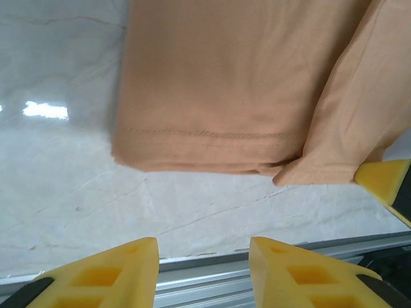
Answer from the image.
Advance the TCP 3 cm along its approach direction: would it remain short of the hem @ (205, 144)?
Yes.
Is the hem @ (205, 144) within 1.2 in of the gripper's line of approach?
Yes.
